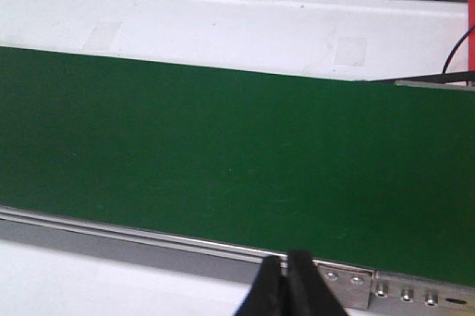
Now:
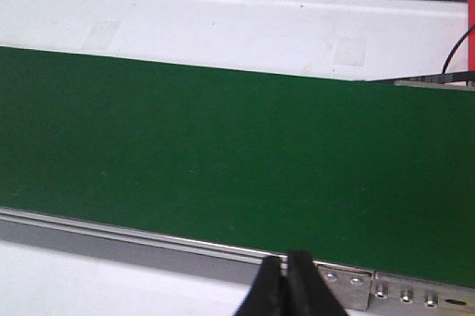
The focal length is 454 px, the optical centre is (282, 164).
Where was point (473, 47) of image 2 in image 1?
[473, 47]
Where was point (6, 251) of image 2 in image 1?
[6, 252]
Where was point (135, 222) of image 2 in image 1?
[137, 221]
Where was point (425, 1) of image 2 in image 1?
[425, 1]
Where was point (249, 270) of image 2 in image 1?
[251, 269]
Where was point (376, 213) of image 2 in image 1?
[377, 213]
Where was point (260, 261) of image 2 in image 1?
[261, 260]
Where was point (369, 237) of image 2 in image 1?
[370, 236]
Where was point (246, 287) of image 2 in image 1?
[246, 287]
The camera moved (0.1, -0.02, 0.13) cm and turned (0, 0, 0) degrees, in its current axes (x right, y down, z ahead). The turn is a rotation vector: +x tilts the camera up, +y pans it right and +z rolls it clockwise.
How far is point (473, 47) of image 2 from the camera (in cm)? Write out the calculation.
Same point in image 1: (473, 47)
Lens distortion: small
With the camera's turn undone = (473, 47) rotated by (0, 0, 0) degrees = (473, 47)
Shift in x = 473 - 473 = 0 px, too small to triangulate
Depth by eye ≈ 40.6 cm
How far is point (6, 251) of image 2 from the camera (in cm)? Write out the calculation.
Same point in image 1: (6, 252)
Lens distortion: small
With the camera's turn undone = (6, 252) rotated by (0, 0, 0) degrees = (6, 252)
Shift in y = 252 - 251 = 1 px, too small to triangulate
Depth by eye ≈ 37.5 cm
